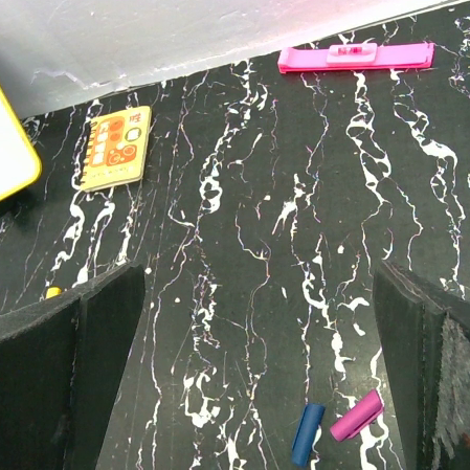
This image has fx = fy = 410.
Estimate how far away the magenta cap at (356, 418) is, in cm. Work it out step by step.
True size ≈ 4.2 cm
Edges: (335, 438), (380, 397)
Size in pixels = √((380 − 335)² + (438 − 397)²) = 61 px
Distance = focal length × true size / size in pixels = 410 × 4.2 / 61 = 28.2 cm
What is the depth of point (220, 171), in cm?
42.6
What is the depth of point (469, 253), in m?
0.312
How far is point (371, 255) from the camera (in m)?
0.336
